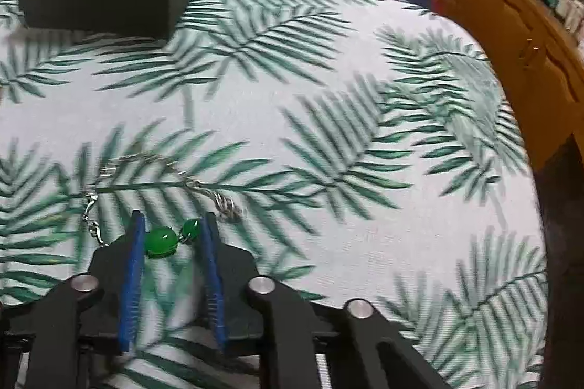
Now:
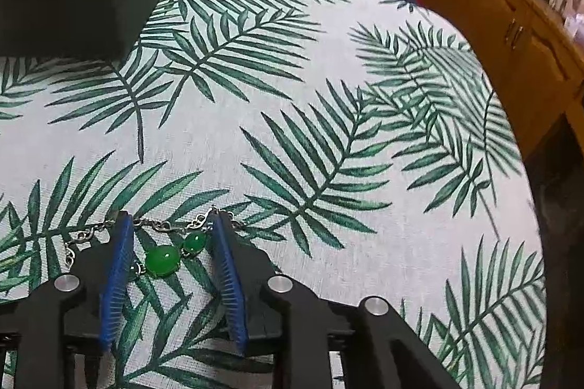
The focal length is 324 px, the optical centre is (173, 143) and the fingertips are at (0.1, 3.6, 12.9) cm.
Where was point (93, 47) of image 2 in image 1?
[141, 24]
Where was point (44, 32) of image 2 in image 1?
[93, 6]
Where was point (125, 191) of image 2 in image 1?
[175, 155]
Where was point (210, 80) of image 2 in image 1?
[251, 63]
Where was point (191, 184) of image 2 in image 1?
[236, 152]
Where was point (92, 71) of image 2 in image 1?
[139, 46]
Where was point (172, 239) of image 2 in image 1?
[220, 200]
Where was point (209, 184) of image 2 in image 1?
[253, 153]
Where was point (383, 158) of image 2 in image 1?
[405, 144]
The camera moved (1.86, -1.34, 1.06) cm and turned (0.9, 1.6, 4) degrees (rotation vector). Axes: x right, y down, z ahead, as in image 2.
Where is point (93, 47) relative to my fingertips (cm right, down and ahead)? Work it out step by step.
Same point in image 1: (141, 24)
Lens distortion: too large to triangulate
Depth ~ 19.4 cm
Right of the camera ~ -5.0 cm
Down from the camera ~ -6.0 cm
Offset = (right, down, depth) - fingertips = (-5.0, -6.0, 19.4) - (0.1, 3.6, 12.9) = (-5.1, -9.6, 6.5) cm
Would closing now pinch that exact spot? no
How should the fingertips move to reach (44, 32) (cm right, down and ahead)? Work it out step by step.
Same point in image 1: (93, 6)
Lens distortion: too large to triangulate
Depth ~ 18.9 cm
Right of the camera ~ -8.3 cm
Down from the camera ~ -7.2 cm
Offset = (right, down, depth) - fingertips = (-8.3, -7.2, 18.9) - (0.1, 3.6, 12.9) = (-8.4, -10.8, 6.0) cm
Would closing now pinch that exact spot? no
